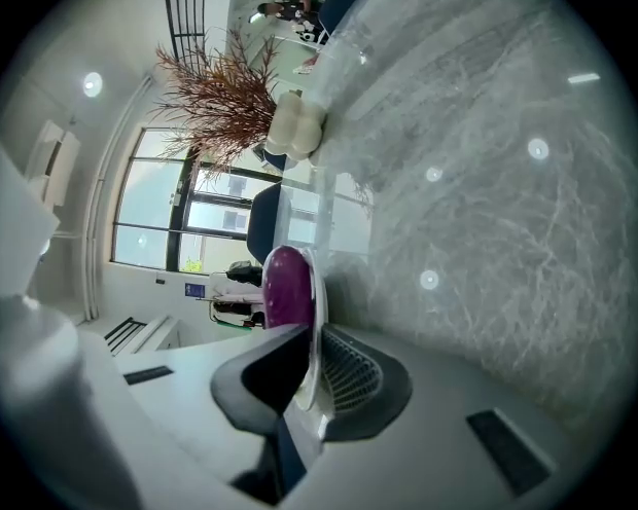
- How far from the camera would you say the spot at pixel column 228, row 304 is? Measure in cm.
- about 270.7 cm
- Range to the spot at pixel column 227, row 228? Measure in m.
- about 3.310 m
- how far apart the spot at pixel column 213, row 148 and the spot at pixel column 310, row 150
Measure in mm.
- about 162 mm
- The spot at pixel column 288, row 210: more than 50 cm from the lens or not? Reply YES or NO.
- NO
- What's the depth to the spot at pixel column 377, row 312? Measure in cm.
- about 9.9 cm
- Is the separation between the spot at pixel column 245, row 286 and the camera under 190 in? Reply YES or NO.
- YES
